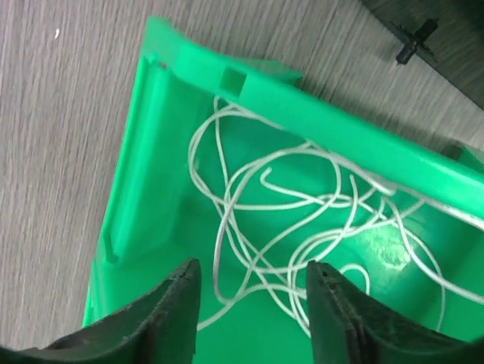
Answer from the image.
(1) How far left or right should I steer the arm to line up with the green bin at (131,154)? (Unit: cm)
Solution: Left: 5.4 cm.
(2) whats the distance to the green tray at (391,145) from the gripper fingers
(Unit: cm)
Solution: About 6.9 cm.
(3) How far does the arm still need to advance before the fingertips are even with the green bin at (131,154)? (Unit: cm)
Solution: About 4.7 cm.
